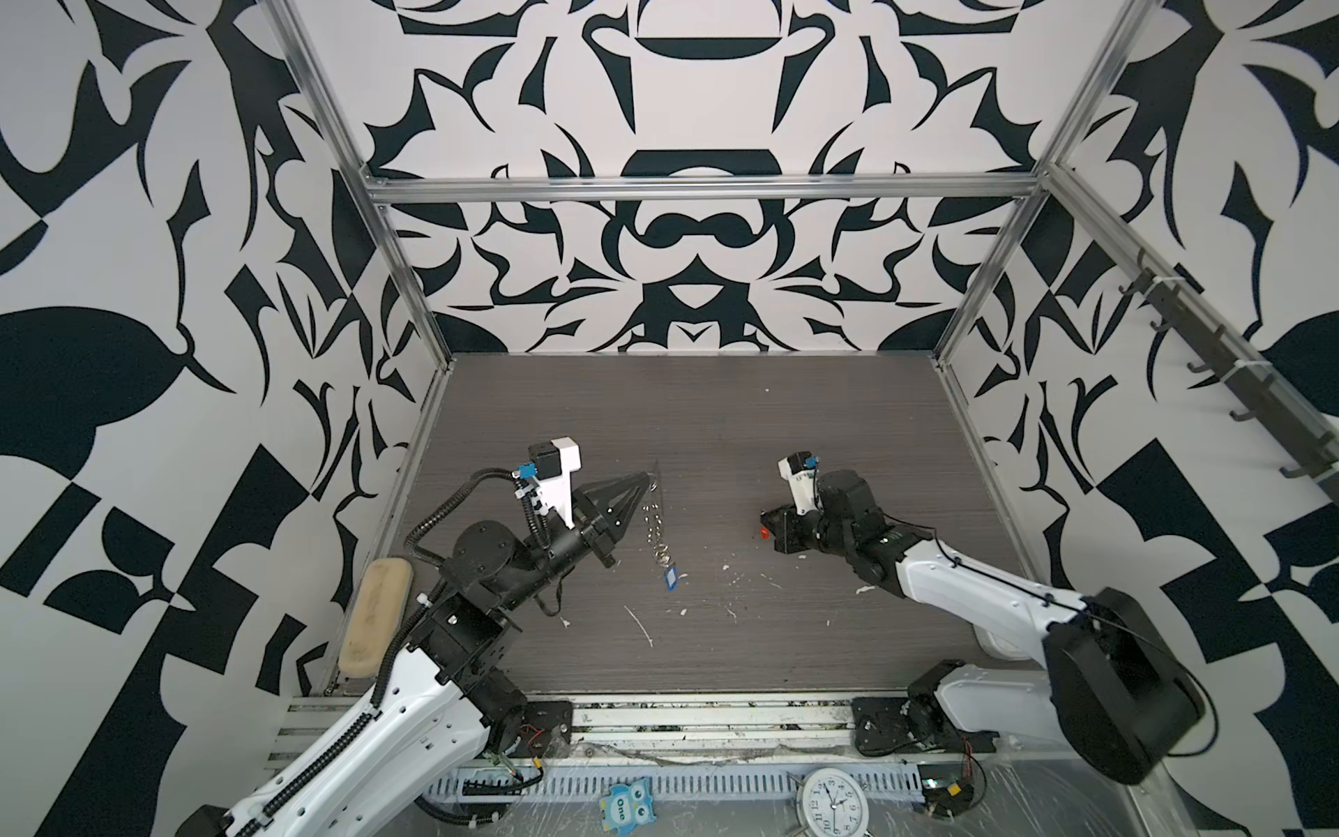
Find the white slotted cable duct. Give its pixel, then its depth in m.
(546, 784), 0.712 m
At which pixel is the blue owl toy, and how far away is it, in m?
(625, 808), 0.676 m
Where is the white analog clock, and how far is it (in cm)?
(831, 802), 66.7 cm
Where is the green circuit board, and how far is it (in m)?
(948, 790), 0.711 m
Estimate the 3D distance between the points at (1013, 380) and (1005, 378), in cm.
3.0
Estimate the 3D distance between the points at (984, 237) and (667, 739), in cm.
106.3
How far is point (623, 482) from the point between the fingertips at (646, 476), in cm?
3.3
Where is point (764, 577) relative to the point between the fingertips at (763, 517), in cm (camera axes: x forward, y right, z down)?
2.1, 0.6, 10.5
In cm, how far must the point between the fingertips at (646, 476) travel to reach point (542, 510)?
13.0
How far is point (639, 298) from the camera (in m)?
1.161
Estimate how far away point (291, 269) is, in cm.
80.2
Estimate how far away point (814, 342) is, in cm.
125.3
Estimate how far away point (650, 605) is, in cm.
86.8
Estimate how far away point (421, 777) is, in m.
0.556
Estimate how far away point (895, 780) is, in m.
0.714
